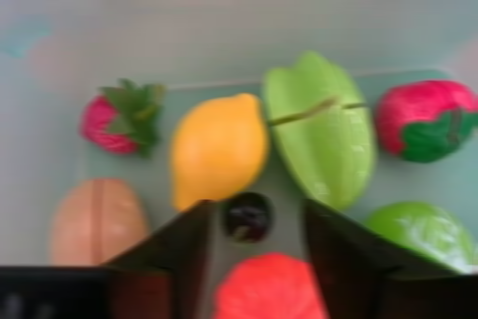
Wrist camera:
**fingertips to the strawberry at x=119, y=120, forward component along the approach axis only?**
0.034 metres

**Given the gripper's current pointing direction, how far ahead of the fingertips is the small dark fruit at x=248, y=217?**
0.024 metres

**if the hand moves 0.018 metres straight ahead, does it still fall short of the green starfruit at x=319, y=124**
Yes

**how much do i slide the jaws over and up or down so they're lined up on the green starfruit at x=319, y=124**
0.029 metres to the right, 0.027 metres up

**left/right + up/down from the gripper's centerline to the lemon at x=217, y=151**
0.017 metres to the left, 0.018 metres up

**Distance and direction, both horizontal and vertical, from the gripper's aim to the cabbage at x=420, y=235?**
0.066 metres to the right, 0.011 metres down

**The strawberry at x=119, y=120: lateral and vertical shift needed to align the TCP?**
0.062 metres to the left, 0.029 metres up

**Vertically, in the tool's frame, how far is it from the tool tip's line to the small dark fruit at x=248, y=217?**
0.016 metres down

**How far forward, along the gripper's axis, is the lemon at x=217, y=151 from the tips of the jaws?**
0.021 metres

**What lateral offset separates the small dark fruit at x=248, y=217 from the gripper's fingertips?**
0.003 metres to the left

